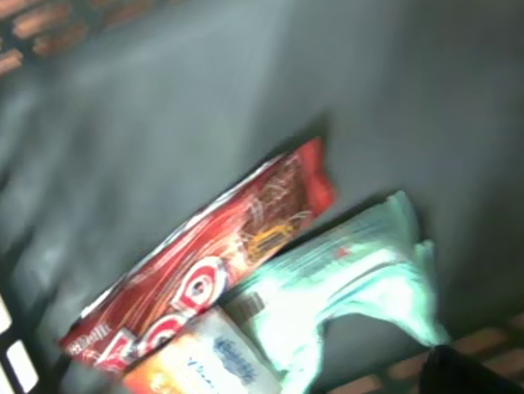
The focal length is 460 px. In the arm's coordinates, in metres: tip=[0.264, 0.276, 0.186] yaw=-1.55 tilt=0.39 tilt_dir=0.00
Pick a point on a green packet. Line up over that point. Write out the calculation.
Green packet: pixel (357, 272)
Spot straight below the gripper: (202, 261)
Error right in the image ≈ 0.075 m
Error up in the image ≈ -0.004 m
Image right, in the arm's axes = (cos(yaw), sin(yaw)) = (cos(-1.55), sin(-1.55)) = (0.021, -1.000)
Image up, in the arm's axes = (-sin(yaw), cos(yaw)) = (1.000, 0.021)
Move = error right * image right + error up * image up = 0.075 * (0.021, -1.000) + (-0.004) * (1.000, 0.021) = (-0.002, -0.075) m
New position = tip + move = (0.264, 0.276) + (-0.002, -0.075) = (0.262, 0.201) m
Length of the move = sqrt((-0.002)^2 + (-0.075)^2) = 0.075 m
Lined up already (within 0.02 m)? 0.075 >= 0.02, so no
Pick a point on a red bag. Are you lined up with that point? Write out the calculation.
Red bag: pixel (223, 243)
Spot straight below the gripper: (202, 261)
Error right in the image ≈ 0.010 m
Error up in the image ≈ 0.009 m
Image right, in the arm's axes = (cos(yaw), sin(yaw)) = (cos(-1.55), sin(-1.55)) = (0.021, -1.000)
Image up, in the arm's axes = (-sin(yaw), cos(yaw)) = (1.000, 0.021)
Move = error right * image right + error up * image up = 0.010 * (0.021, -1.000) + 0.009 * (1.000, 0.021) = (0.009, -0.010) m
New position = tip + move = (0.264, 0.276) + (0.009, -0.010) = (0.273, 0.266) m
Length of the move = sqrt(0.009^2 + (-0.010)^2) = 0.013 m
Lined up (within 0.02 m)? 0.013 < 0.02, so yes
